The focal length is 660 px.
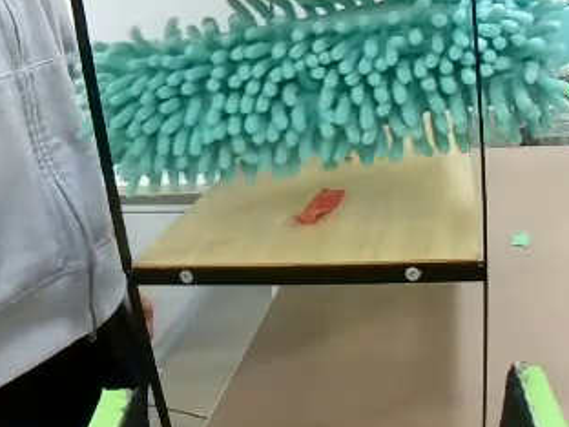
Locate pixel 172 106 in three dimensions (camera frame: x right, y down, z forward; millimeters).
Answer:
(-63, -60, 366)

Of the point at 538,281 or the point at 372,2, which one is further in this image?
the point at 538,281

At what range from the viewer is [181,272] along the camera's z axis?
0.370 metres

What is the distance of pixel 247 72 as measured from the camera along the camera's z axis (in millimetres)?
354

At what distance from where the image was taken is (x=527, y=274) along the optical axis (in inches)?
25.41

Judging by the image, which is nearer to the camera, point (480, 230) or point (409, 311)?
point (480, 230)

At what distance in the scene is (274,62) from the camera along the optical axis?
352 mm

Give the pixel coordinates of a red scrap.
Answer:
[318,205]

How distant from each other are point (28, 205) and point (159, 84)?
0.822 ft

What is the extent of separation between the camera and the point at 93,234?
635mm

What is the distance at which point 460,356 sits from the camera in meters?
0.531

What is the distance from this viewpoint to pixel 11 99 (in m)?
0.539

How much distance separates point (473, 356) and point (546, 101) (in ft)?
0.886

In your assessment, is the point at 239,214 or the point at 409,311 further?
the point at 409,311

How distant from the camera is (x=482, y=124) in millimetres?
336

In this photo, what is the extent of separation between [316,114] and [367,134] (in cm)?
3.0

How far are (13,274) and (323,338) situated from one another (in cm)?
28.0

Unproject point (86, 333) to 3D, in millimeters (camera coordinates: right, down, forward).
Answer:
(-195, 119, 626)
